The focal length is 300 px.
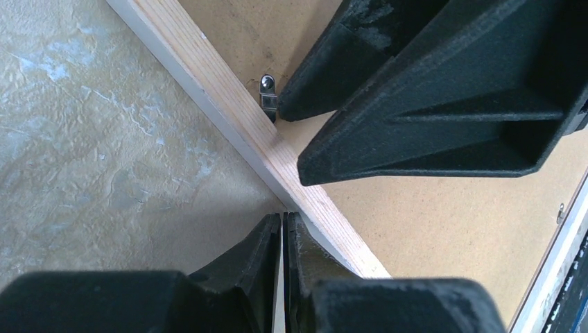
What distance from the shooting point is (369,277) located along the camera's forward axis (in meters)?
0.173

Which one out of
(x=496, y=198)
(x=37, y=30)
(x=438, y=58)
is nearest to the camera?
(x=438, y=58)

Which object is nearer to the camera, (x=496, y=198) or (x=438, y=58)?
(x=438, y=58)

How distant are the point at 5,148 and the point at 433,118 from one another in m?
0.139

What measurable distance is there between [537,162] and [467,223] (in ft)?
0.492

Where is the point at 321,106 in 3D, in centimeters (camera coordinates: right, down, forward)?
(1.0, -2.8, 13.3)

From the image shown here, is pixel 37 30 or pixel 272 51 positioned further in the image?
pixel 272 51

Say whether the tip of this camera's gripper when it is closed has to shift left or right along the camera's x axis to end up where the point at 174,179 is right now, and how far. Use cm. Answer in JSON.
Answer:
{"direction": "left", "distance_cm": 4.5}

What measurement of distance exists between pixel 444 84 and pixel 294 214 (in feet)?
0.273

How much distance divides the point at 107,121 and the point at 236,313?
9.3cm

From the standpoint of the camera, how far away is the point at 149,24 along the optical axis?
0.104 meters

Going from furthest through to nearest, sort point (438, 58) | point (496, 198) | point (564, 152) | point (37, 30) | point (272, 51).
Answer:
point (564, 152), point (496, 198), point (272, 51), point (37, 30), point (438, 58)

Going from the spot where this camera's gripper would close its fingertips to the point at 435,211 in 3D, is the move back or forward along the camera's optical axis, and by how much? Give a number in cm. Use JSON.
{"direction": "forward", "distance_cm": 5.6}

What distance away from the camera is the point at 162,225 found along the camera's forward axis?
126 millimetres

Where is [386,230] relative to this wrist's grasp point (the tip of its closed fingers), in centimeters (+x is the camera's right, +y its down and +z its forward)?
(6.1, 1.2, 3.3)

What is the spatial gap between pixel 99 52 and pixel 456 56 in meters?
0.120

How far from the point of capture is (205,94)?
0.115m

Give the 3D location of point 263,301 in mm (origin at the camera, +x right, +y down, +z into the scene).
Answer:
(-11, 42, 94)

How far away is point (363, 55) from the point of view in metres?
0.121

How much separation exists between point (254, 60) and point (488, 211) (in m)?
0.225

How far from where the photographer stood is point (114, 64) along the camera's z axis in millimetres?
112

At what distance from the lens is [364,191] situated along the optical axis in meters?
0.169

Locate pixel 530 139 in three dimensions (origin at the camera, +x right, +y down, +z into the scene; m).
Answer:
(0.074, -0.010, 0.094)

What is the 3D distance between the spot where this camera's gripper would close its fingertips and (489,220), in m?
0.195

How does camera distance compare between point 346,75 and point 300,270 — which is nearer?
point 300,270

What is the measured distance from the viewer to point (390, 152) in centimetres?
10.1

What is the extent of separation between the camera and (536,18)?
75 millimetres
